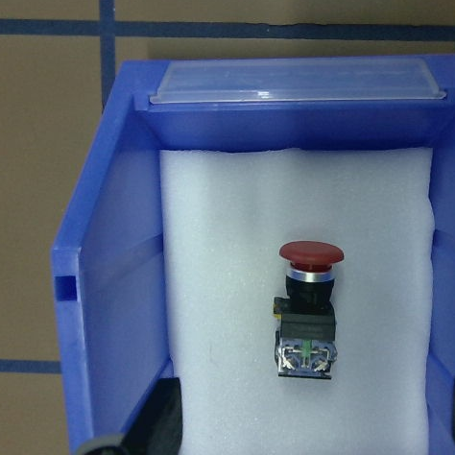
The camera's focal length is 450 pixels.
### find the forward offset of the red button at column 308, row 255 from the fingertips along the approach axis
around 96 mm

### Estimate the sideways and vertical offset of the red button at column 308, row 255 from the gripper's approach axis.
left by 1 mm; up by 30 mm

